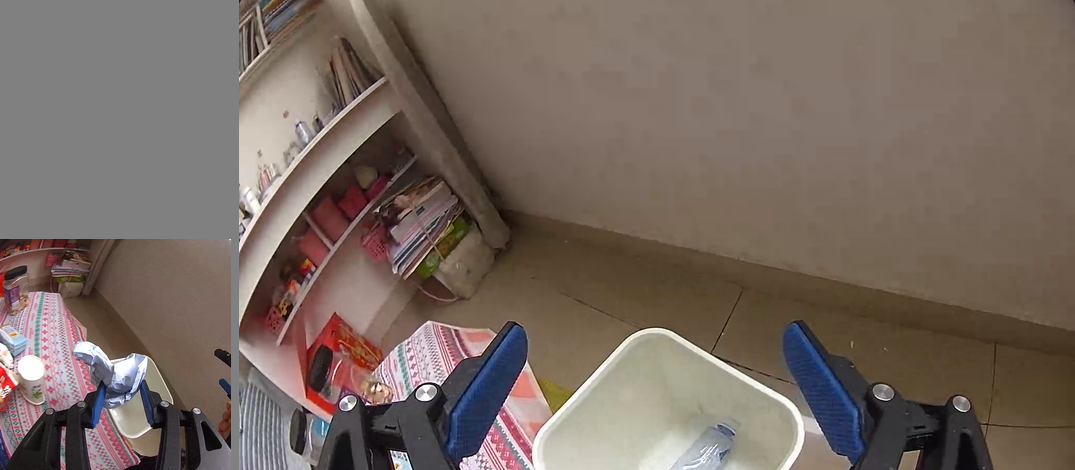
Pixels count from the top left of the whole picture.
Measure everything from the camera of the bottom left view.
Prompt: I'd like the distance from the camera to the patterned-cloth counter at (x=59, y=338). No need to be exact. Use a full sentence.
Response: The patterned-cloth counter at (x=59, y=338) lies at roughly 0.29 m from the camera.

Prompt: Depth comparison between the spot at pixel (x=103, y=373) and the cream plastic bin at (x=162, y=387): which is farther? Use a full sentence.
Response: Of the two, the spot at pixel (x=103, y=373) and the cream plastic bin at (x=162, y=387), the farther is the cream plastic bin at (x=162, y=387).

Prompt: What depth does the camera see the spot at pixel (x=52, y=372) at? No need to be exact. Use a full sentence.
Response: From the lens, the spot at pixel (x=52, y=372) is about 0.23 m away.

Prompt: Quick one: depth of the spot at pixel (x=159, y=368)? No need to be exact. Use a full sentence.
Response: The spot at pixel (x=159, y=368) lies at roughly 0.65 m from the camera.

